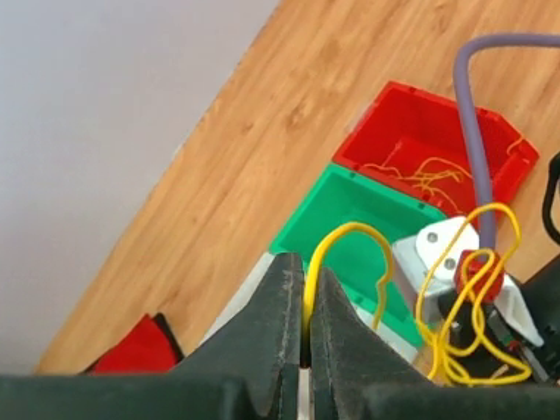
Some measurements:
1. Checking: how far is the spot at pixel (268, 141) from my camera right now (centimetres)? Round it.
Estimated at 86 centimetres.
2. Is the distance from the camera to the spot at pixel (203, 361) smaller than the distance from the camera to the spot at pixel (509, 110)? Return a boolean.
true
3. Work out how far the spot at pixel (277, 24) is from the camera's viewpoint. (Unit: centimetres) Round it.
96 centimetres or so.
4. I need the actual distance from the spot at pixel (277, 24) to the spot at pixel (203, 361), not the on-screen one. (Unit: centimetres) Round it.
Roughly 93 centimetres in a straight line.
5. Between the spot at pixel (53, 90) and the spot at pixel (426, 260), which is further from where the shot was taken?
The spot at pixel (53, 90) lies farther out.
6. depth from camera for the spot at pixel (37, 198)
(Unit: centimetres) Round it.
The spot at pixel (37, 198) sits about 77 centimetres away.
